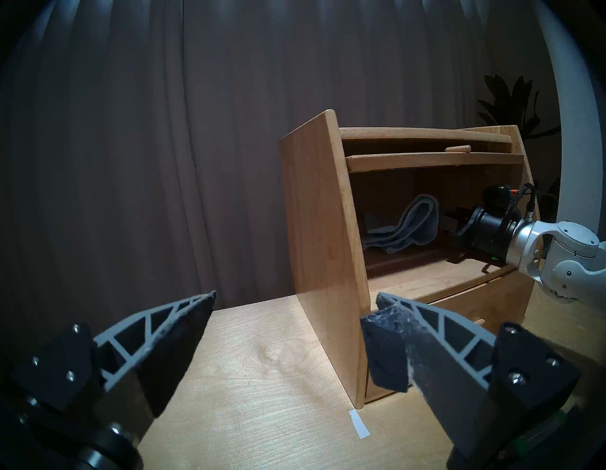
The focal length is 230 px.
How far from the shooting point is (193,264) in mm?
1033

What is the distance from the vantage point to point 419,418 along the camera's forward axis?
0.269 m

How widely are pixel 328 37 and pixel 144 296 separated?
151.3 centimetres

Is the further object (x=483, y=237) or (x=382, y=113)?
(x=382, y=113)

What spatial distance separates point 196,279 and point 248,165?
58.4 centimetres

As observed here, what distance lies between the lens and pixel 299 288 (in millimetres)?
536

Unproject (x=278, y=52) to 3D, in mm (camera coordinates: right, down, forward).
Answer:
(-94, -819, 947)

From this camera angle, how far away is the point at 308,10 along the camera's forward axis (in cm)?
92.6

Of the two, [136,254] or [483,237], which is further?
[136,254]

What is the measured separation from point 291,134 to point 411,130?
204 millimetres

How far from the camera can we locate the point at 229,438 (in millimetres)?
270

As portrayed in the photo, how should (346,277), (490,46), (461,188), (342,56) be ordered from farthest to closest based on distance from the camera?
(490,46)
(342,56)
(461,188)
(346,277)

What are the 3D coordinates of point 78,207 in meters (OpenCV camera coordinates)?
(-0.959, -0.112, 0.843)

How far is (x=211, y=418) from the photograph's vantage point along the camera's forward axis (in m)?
0.298

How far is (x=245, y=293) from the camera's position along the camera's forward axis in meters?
1.138

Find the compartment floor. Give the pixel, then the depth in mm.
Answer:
(416, 277), 335 mm

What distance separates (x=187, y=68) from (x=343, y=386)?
118.2cm

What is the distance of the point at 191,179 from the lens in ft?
3.106
